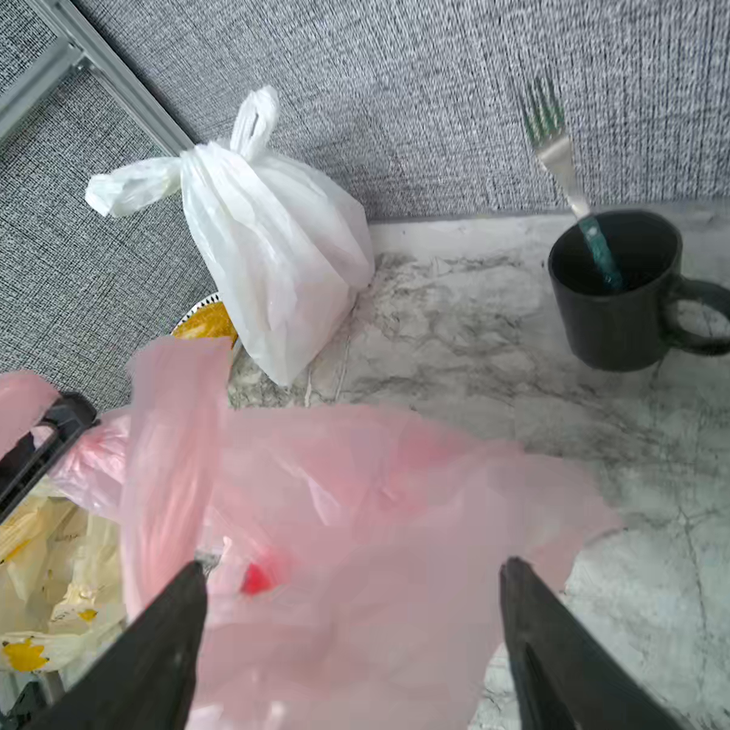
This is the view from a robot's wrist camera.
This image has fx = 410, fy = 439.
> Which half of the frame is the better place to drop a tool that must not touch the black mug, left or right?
left
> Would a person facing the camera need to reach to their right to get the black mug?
no
